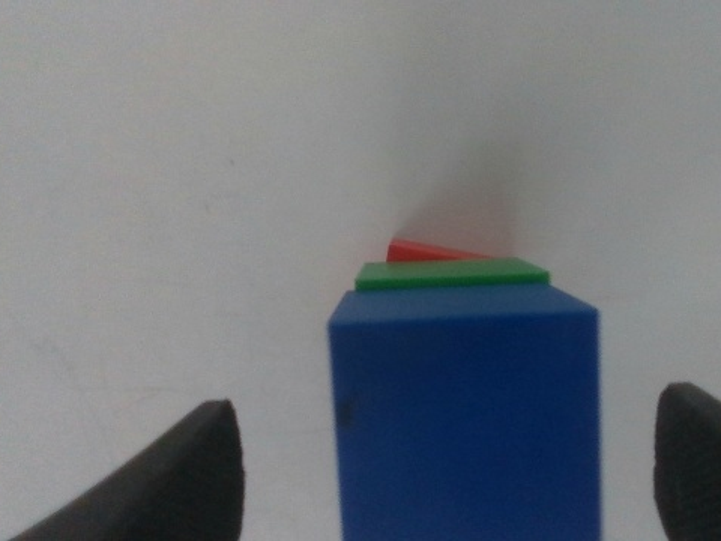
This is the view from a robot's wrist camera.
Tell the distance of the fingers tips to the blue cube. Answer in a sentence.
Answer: The blue cube is 5.3 cm away.
